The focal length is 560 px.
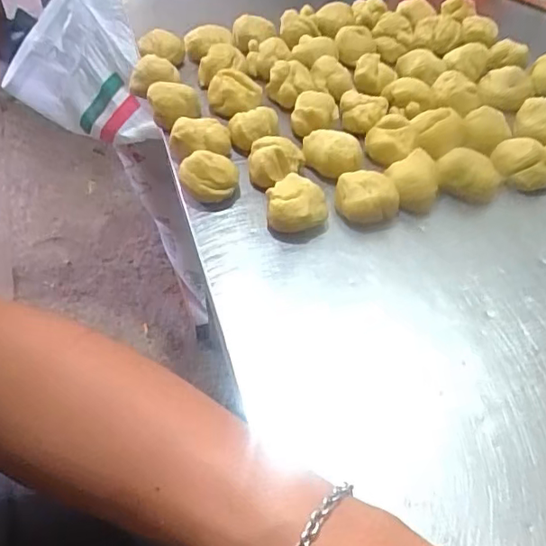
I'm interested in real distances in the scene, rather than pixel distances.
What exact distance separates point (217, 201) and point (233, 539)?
248mm

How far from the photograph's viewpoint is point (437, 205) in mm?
424

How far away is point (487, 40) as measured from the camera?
0.58 metres

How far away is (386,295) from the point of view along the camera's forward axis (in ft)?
1.21

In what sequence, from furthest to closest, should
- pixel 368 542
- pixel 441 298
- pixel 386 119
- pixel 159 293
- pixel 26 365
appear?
pixel 159 293, pixel 386 119, pixel 441 298, pixel 26 365, pixel 368 542

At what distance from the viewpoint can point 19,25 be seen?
6.267 ft

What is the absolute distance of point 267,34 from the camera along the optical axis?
53.2 centimetres

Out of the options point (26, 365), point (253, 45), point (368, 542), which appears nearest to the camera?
point (368, 542)

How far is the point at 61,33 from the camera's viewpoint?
773 millimetres

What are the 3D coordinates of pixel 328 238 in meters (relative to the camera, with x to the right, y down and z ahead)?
(0.040, -0.025, 0.402)

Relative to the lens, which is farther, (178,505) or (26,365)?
(26,365)

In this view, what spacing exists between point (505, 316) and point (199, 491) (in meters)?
0.23

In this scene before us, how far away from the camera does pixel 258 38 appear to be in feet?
1.75

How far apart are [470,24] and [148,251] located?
1.00m

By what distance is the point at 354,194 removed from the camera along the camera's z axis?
405mm

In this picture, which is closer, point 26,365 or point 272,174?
point 26,365

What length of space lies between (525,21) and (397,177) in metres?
0.41

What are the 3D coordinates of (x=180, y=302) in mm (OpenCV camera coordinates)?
(-218, 69, 1322)

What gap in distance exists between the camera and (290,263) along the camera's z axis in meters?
0.39

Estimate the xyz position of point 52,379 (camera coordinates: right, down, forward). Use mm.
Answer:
(-112, 54, 283)

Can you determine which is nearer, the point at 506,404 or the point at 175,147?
the point at 506,404

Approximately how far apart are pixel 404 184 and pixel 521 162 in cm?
10.1

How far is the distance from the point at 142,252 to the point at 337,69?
99.6 centimetres
